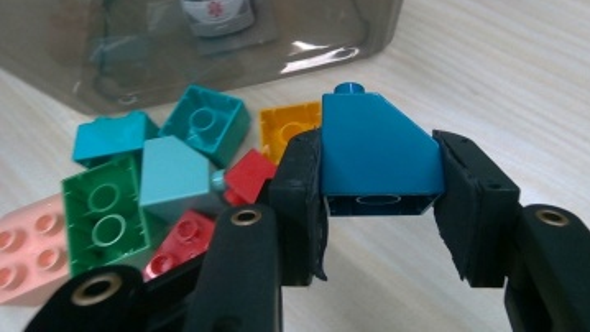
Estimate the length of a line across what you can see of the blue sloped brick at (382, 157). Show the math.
Actual size ≈ 3.3 cm
Opposite edges: (382, 97), (382, 214)
Size in the image = 214 - 97 = 117 px
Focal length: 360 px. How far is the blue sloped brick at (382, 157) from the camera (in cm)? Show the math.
Depth = focal length · actual size / size in the image = 360 · 3.3 / 117 = 10.2 cm
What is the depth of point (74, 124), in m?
0.204
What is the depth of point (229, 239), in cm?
6.2
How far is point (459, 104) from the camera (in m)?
0.206
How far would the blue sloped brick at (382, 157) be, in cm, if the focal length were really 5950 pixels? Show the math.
Depth = focal length · actual size / size in the image = 5950 · 3.3 / 117 = 167.8 cm
